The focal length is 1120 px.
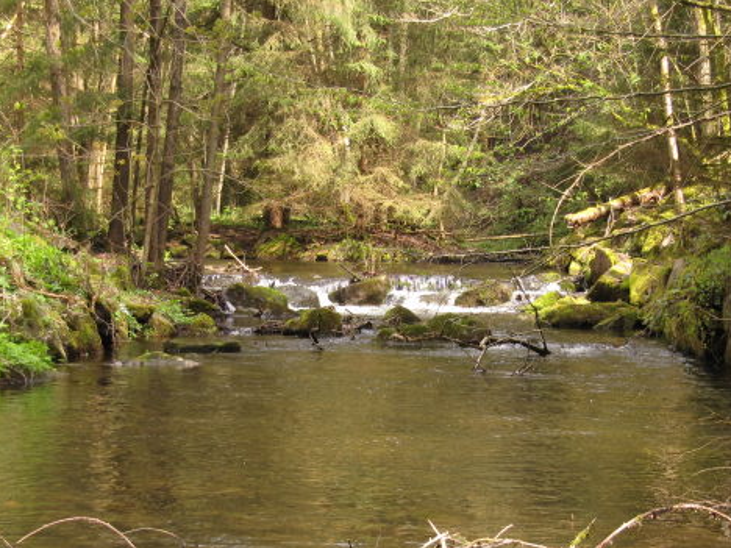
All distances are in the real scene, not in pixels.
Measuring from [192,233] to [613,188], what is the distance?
38.9ft

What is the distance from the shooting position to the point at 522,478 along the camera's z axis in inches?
343

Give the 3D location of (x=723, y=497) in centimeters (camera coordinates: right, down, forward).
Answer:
(264, 165, 809)

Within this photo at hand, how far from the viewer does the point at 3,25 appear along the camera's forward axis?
25791mm

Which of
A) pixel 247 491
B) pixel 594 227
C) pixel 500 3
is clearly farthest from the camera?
pixel 500 3

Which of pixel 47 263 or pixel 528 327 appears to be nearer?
pixel 47 263

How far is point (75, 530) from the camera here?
23.3 ft

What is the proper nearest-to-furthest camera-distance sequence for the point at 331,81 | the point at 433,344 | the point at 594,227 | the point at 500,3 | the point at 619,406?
the point at 594,227
the point at 619,406
the point at 500,3
the point at 433,344
the point at 331,81

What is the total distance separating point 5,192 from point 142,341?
3.27m

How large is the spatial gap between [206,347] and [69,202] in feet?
21.5

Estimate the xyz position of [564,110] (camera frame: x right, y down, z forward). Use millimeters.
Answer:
(1983, -1629, 11167)

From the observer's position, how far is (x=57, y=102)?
2128 centimetres

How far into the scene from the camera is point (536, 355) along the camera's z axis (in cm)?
1710

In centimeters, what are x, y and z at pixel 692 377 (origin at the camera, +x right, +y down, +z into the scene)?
(438, 138, 1477)

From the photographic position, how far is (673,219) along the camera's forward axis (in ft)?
30.0

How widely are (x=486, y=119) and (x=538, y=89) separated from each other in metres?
0.54

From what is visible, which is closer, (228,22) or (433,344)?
(433,344)

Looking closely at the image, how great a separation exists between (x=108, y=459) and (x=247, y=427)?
192 cm

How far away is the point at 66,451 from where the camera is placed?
31.3 ft

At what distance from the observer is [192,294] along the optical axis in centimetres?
2212

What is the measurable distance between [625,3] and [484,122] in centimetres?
662

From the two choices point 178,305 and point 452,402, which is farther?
point 178,305

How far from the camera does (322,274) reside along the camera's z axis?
28.3 metres
